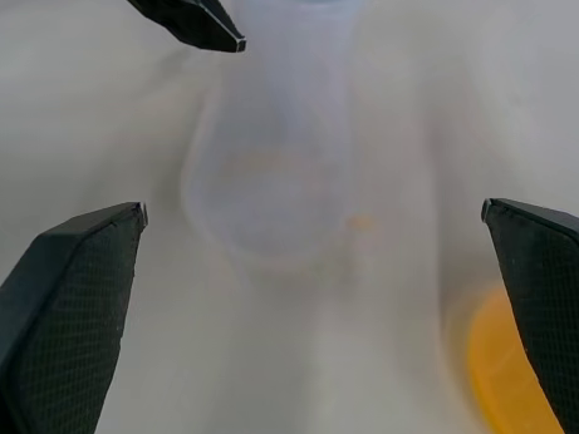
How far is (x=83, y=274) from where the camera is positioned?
0.232ft

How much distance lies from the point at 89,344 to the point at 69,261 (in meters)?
0.013

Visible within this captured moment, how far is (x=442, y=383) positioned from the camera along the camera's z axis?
0.192m

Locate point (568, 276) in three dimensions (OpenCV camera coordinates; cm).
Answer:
(4.1, 0.9, 7.2)

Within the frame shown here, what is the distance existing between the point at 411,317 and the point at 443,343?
0.016m

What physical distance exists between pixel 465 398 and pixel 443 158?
0.130 metres

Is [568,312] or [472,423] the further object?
[472,423]

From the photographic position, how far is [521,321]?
8.9 centimetres

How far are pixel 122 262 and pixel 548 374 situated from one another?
0.073 metres

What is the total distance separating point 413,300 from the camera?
0.703ft

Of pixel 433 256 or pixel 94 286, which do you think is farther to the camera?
pixel 433 256

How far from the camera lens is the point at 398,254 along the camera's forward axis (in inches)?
9.00

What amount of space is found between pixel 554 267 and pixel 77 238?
72mm

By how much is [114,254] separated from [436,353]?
15.3 centimetres

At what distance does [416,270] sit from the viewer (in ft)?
0.734

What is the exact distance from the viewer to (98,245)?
77mm

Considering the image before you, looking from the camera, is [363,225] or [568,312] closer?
[568,312]

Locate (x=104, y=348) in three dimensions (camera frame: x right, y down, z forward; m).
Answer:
(-0.029, 0.021, 0.079)

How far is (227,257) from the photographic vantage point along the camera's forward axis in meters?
0.219

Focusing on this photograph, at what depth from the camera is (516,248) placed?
89 mm

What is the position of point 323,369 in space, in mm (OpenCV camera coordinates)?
(13, 58, 192)
